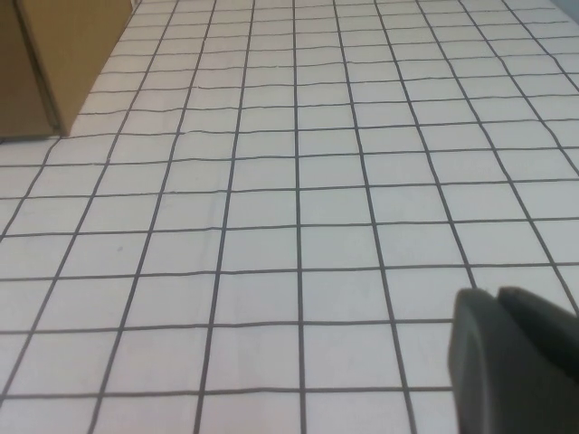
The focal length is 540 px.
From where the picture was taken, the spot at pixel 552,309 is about 10 centimeters away.
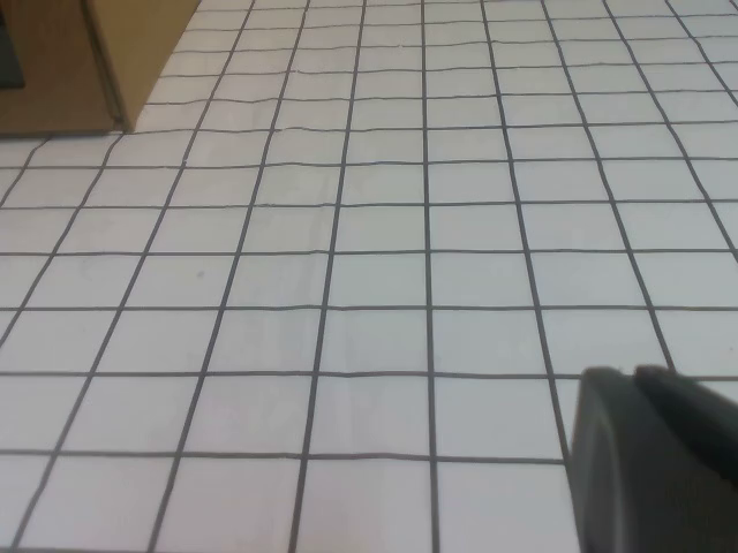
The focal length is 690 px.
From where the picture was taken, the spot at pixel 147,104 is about 47 centimeters away.
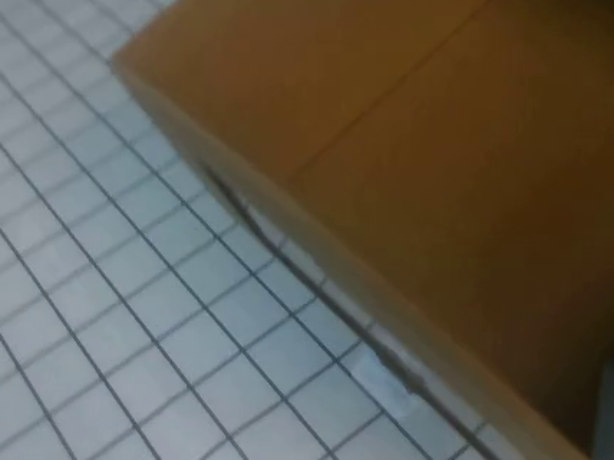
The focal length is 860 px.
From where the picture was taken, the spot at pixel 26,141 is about 75 centimeters away.
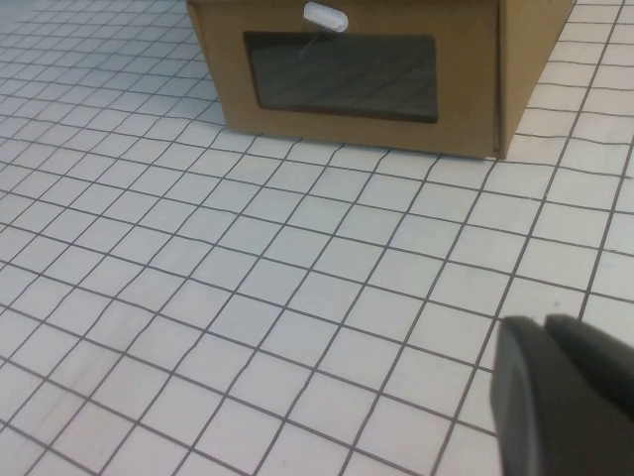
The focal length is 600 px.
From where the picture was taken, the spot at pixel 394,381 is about 38 centimeters away.
